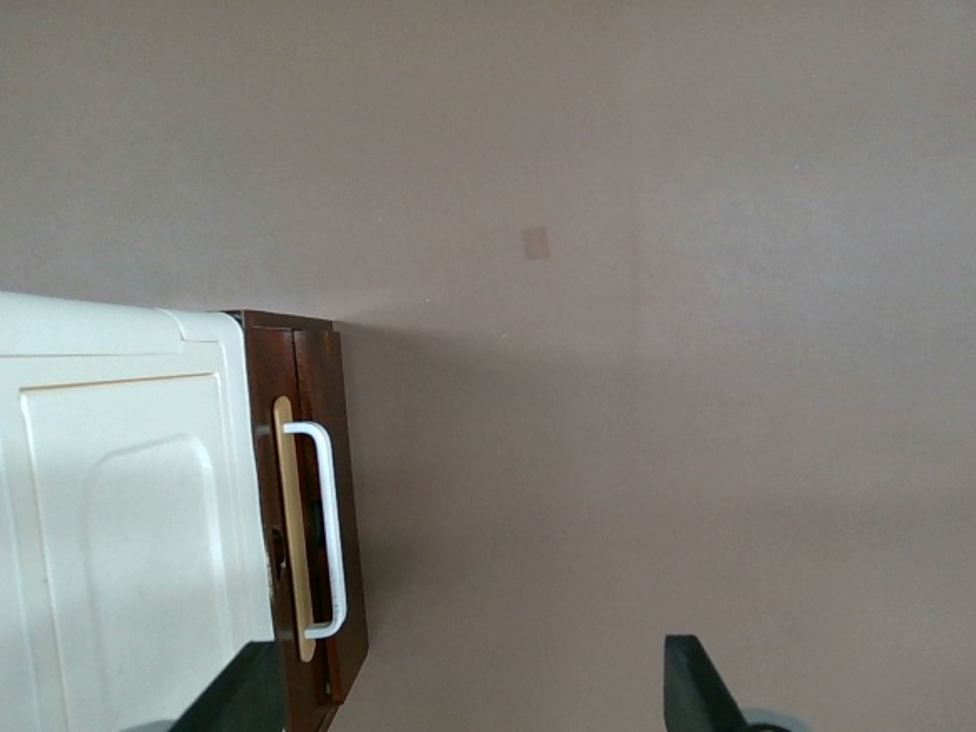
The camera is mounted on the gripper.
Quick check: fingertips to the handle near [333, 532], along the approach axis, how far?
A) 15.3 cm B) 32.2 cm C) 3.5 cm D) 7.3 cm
B

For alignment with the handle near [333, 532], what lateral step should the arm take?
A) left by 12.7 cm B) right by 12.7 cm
A

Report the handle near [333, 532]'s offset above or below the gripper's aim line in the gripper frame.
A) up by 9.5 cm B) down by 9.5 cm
B

